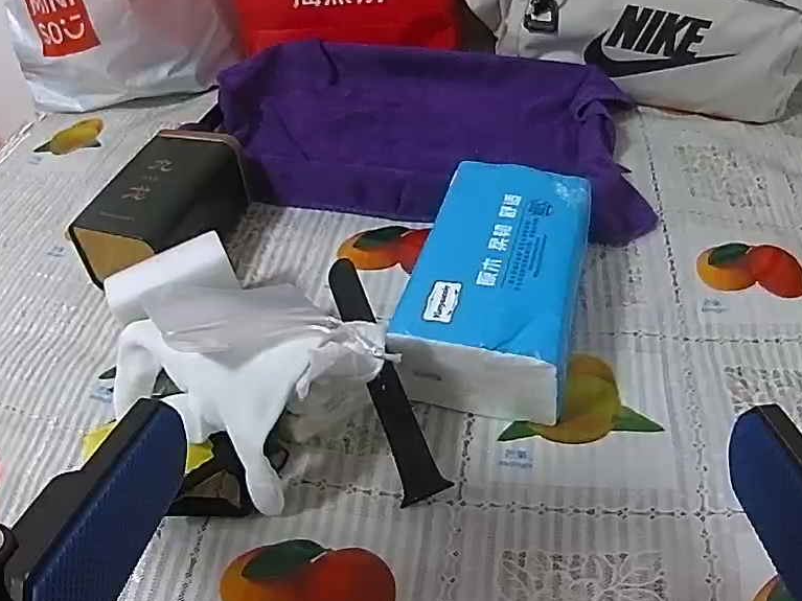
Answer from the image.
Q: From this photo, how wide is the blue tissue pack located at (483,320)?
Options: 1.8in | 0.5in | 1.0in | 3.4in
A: 3.4in
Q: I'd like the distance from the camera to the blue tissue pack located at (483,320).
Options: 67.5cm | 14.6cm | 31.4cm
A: 31.4cm
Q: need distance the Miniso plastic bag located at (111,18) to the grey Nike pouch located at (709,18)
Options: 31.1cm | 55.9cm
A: 55.9cm
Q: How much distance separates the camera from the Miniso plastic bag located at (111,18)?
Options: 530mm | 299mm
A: 530mm
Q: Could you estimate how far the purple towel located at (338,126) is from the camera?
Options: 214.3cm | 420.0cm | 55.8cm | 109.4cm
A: 55.8cm
